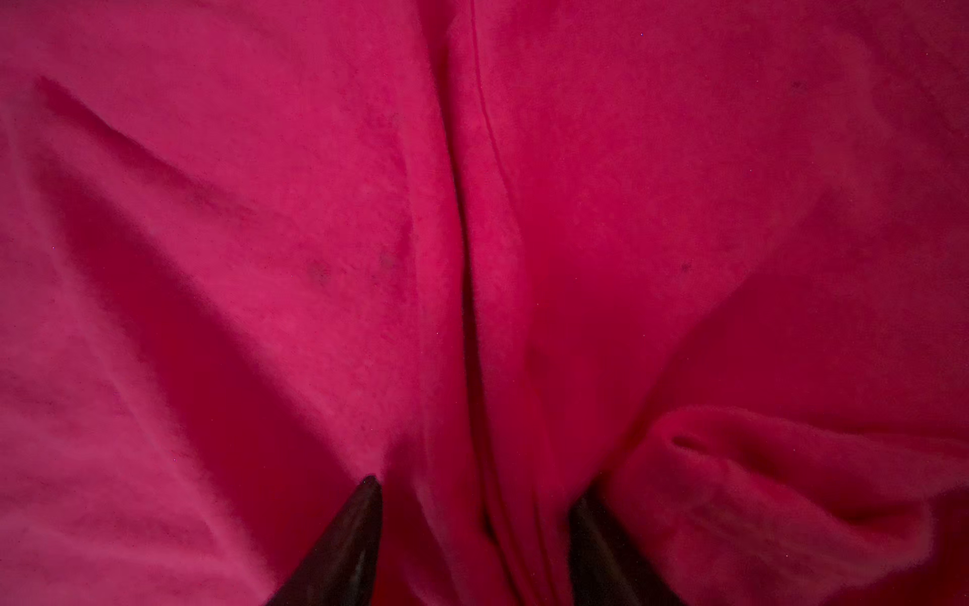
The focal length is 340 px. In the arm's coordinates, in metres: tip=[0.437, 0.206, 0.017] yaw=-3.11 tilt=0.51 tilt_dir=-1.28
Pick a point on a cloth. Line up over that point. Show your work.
Cloth: pixel (314, 263)
Going straight down, the gripper lands at: (463, 494)
Error right in the picture ≈ -0.042 m
Error up in the picture ≈ 0.061 m
Picture right, in the arm's axes = (cos(yaw), sin(yaw)) = (cos(-3.11), sin(-3.11)) = (-1.000, -0.032)
Picture up, in the arm's axes = (-sin(yaw), cos(yaw)) = (0.032, -1.000)
Move = error right × picture right + error up × picture up = -0.042 × (-1.000, -0.032) + 0.061 × (0.032, -1.000) = (0.044, -0.060) m
Target = tip + move = (0.437, 0.206) + (0.044, -0.060) = (0.481, 0.146) m
Length of the move = √(0.044² + (-0.060)²) = 0.074 m
Lined up already (within 0.02 m)? 0.074 ≥ 0.02, so no
